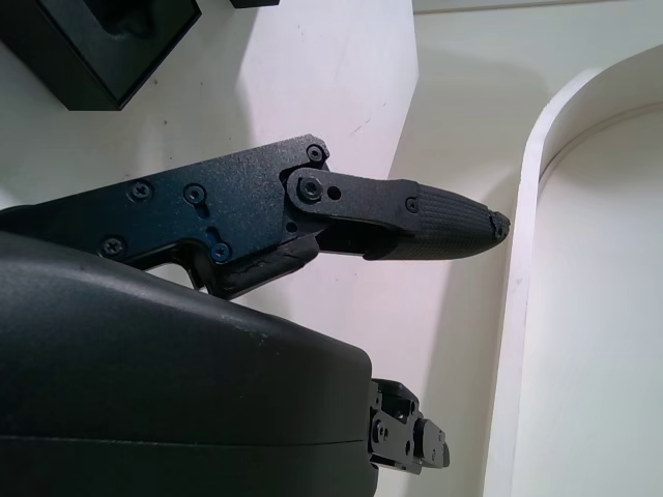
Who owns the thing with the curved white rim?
The photo doesn't show who owns it.

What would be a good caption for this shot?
Black mechanical fingers over a pale surface

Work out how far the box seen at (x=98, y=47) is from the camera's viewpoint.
About 0.186 meters.

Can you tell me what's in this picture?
A black robotic hand with jointed, screwed-together fingers reaches over a pale surface, next to a white curved rim and a dark object in the top left corner.

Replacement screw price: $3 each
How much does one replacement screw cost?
$3 each

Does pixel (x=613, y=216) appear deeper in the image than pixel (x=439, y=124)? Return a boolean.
false

